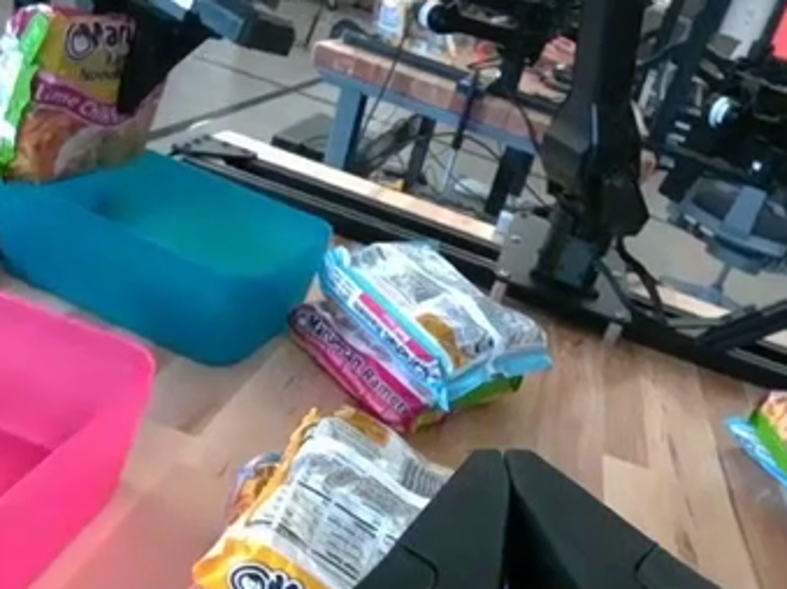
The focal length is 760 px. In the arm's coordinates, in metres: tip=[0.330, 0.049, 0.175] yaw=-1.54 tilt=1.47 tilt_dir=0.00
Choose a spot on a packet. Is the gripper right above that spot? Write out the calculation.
Packet: pixel (460, 339)
Where the gripper would land: below the picture
Offset right in the picture ≈ 0.034 m
Offset up in the picture ≈ 0.309 m
Picture right, in the arm's axes = (cos(yaw), sin(yaw)) = (cos(-1.54), sin(-1.54)) = (0.031, -1.000)
Picture up, in the arm's axes = (-sin(yaw), cos(yaw)) = (1.000, 0.031)
Move = offset right · picture right + offset up · picture up = 0.034 · (0.031, -1.000) + 0.309 · (1.000, 0.031) = (0.310, -0.024) m
Target = tip + move = (0.330, 0.049) + (0.310, -0.024) = (0.640, 0.025) m
Length of the move = √(0.310² + (-0.024)²) = 0.311 m
Lined up (within 0.02 m)? 0.311 ≥ 0.02, so no
